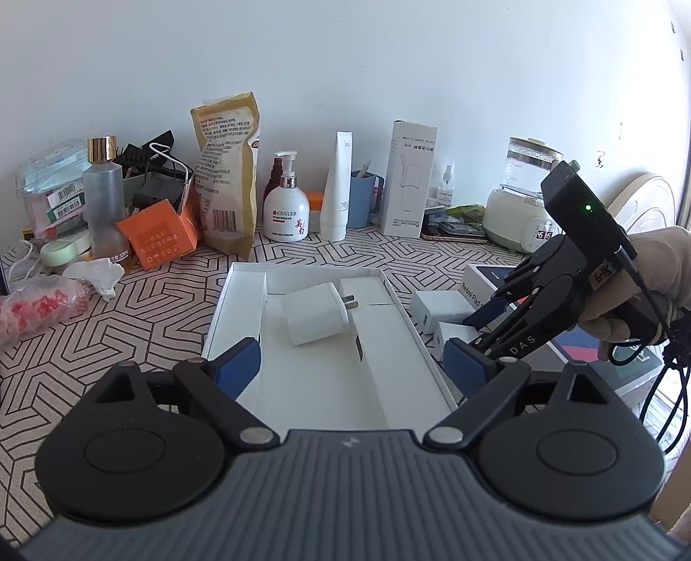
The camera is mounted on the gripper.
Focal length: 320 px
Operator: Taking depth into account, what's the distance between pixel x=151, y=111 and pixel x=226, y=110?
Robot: About 22 centimetres.
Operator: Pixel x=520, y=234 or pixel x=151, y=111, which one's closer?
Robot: It's pixel x=151, y=111.
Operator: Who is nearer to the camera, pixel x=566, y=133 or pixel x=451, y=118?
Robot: Pixel x=451, y=118 is nearer.
